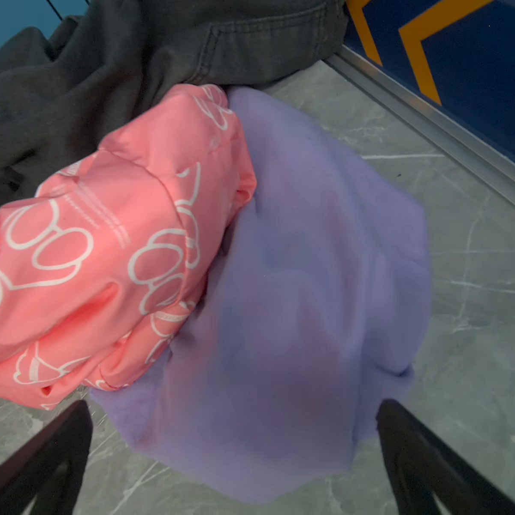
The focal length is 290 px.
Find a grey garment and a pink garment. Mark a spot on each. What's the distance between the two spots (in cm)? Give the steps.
Grey garment: at (61, 88), depth ≈ 17.0 cm
Pink garment: at (64, 292), depth ≈ 12.7 cm
Offset across the image ≈ 10.9 cm
Depth offset = 17.0 - 12.7 = 4.3 cm
Distance = sqrt(offset across the image^2 + depth offset^2) = sqrt(10.9^2 + 4.3^2) = 11.7 cm
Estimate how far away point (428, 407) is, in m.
0.164
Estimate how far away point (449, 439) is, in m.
0.156
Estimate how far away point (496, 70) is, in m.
0.226
